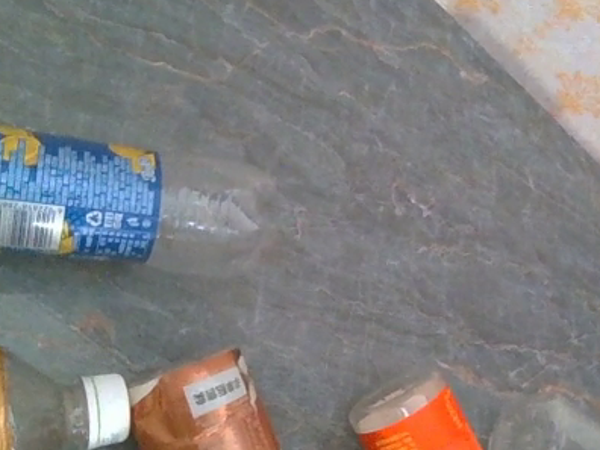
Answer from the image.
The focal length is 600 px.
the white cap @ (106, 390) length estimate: 3cm
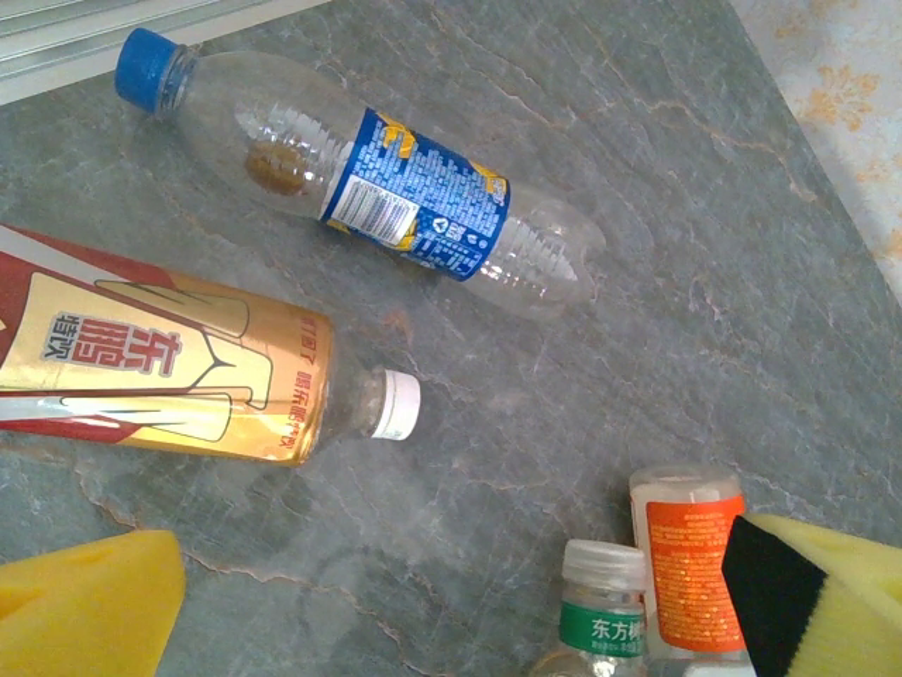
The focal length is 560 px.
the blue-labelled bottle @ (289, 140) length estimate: 23cm
